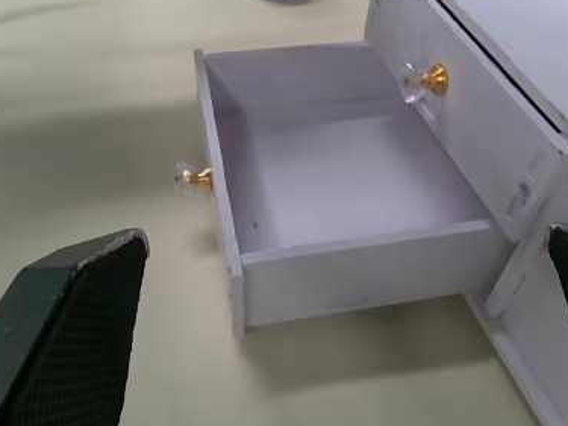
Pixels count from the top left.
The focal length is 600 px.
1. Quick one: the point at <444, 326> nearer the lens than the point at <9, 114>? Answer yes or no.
yes
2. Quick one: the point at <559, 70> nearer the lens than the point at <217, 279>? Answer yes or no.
yes
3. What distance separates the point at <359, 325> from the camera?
275 mm
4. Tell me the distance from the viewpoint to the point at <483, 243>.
248 mm
